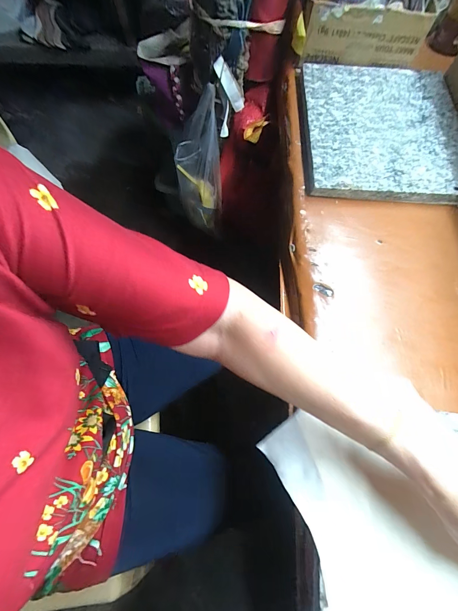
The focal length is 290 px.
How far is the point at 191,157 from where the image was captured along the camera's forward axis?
698 mm

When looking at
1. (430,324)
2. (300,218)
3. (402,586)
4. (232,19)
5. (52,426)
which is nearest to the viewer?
(52,426)

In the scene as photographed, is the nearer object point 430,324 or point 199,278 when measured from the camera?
point 199,278

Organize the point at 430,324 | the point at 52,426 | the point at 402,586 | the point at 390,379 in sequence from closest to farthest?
1. the point at 52,426
2. the point at 402,586
3. the point at 390,379
4. the point at 430,324

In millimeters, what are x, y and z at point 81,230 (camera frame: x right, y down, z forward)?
(-96, -49, 191)

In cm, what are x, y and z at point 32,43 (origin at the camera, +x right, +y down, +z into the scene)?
(-72.0, -95.9, 107.7)

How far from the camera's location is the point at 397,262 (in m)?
0.416

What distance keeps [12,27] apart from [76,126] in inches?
13.66

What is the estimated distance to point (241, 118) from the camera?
630 mm

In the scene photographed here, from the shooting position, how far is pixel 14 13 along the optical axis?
1.081 metres

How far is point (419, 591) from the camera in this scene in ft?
0.808

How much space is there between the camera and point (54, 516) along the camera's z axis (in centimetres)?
25.1

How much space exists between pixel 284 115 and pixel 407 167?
10.62 inches

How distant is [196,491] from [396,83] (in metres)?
0.767

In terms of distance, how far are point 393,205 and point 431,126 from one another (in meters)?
0.171

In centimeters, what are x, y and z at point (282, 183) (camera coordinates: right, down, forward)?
(12.8, -29.0, 69.7)

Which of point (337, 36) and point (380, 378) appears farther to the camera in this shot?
point (337, 36)

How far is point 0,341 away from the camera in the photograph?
0.583ft

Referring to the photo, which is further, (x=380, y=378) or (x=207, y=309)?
(x=380, y=378)

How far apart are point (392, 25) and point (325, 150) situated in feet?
0.793

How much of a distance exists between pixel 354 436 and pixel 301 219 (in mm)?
306

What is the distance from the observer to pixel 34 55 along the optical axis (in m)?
1.108

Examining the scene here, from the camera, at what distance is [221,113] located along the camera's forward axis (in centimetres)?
65.6
